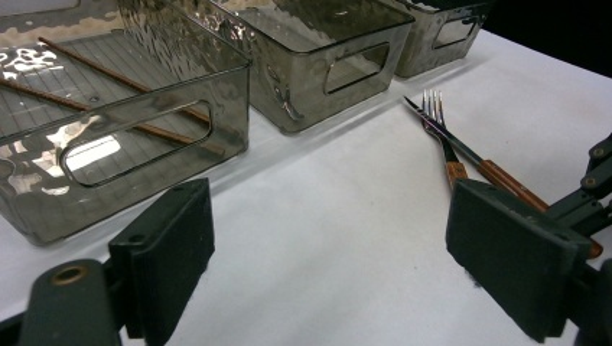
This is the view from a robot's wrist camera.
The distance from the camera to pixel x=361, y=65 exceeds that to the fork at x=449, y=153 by 7.2 centimeters.
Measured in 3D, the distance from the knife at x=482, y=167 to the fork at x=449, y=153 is 2.9 centimeters.
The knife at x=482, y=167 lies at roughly 26.1 centimeters from the camera.
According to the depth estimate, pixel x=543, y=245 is 6.5 centimeters from the camera.
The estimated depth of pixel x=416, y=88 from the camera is 35.8 centimeters.
